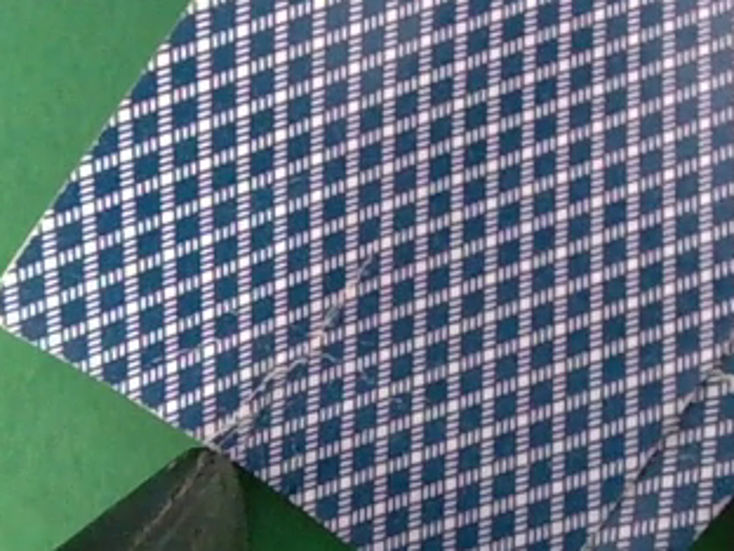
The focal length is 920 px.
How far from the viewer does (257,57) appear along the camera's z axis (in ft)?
0.282

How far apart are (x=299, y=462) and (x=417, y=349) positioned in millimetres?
16

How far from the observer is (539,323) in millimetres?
87

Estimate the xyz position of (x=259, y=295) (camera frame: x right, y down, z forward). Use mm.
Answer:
(-10, 2, 90)

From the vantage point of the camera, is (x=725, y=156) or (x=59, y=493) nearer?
(x=725, y=156)

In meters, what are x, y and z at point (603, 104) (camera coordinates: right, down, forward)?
(0.022, -0.016, 0.082)

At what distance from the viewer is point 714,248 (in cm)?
8.3

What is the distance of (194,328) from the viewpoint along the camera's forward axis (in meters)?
0.092

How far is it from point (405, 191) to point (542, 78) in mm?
17

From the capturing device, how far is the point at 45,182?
0.099 m

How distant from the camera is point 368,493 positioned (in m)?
0.092

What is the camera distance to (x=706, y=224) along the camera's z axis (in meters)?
0.083

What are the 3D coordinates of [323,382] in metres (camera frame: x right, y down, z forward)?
(-0.004, 0.010, 0.091)

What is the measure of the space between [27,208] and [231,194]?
25 millimetres

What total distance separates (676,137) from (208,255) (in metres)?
0.046

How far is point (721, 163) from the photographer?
0.267 ft

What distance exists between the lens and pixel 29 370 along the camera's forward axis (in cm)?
10.2
